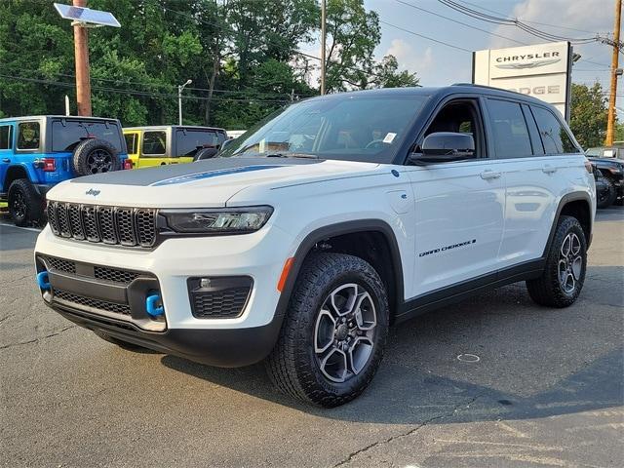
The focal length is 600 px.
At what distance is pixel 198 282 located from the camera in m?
2.83

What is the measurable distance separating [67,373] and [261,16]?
57332mm

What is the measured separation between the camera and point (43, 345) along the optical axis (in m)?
4.36

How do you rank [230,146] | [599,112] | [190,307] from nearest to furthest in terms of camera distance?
1. [190,307]
2. [230,146]
3. [599,112]

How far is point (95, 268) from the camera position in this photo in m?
3.12

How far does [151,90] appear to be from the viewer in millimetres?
41625

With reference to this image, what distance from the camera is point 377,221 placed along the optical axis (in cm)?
341

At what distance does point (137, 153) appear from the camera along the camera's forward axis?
14.5 meters

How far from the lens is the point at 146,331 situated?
293cm

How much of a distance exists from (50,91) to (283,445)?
41085mm

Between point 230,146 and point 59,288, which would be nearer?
point 59,288

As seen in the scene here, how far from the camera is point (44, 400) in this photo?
340 centimetres

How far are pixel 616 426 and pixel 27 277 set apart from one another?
237 inches

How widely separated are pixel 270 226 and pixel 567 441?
1.82m

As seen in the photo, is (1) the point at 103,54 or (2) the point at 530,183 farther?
(1) the point at 103,54

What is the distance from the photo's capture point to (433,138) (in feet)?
12.2

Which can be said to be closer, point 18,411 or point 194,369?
point 18,411

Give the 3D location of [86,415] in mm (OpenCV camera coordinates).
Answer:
(-1206, 972, 3197)

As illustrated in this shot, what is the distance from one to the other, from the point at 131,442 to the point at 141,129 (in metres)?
12.6

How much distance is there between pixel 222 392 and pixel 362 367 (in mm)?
832

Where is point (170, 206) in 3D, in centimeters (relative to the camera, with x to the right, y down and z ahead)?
(-68, -13, 287)

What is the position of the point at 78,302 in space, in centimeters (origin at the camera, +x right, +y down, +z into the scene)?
(-128, 38, 327)

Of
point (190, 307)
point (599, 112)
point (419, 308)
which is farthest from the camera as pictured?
point (599, 112)
